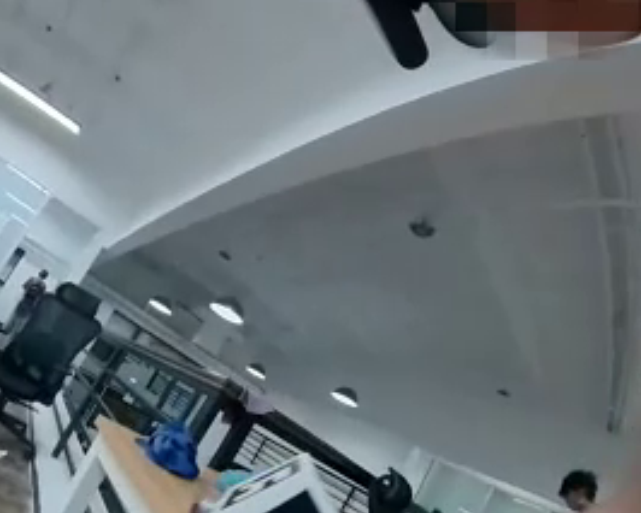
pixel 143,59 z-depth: 3.54 m
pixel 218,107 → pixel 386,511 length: 3.89 m
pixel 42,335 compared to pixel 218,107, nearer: pixel 42,335
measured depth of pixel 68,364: 1.86 m
